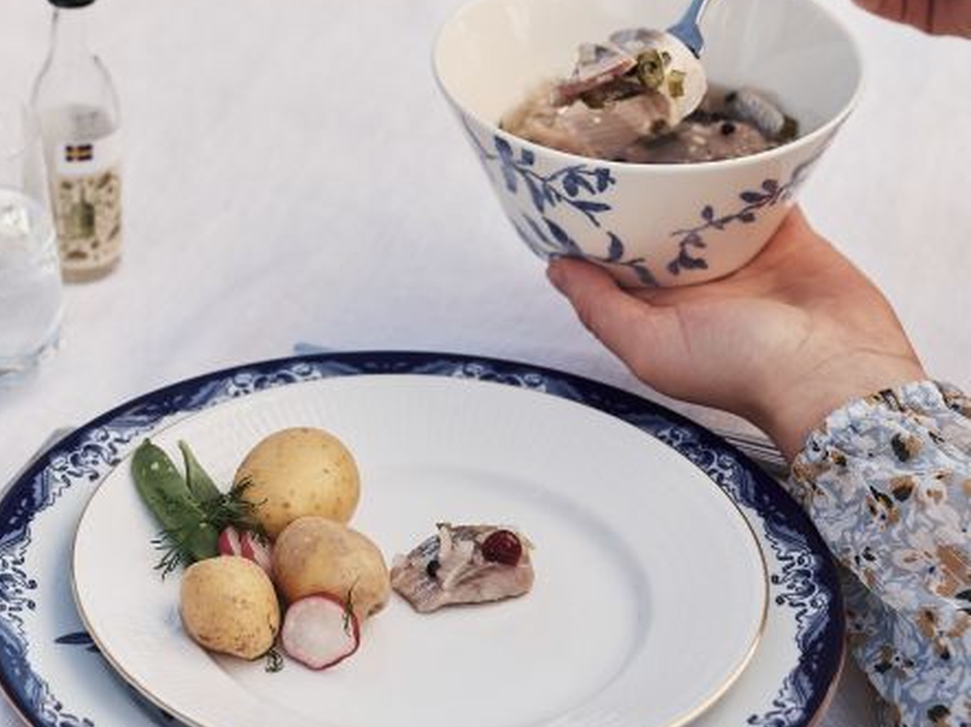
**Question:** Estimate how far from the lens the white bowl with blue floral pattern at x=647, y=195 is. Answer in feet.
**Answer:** ~4.6 feet

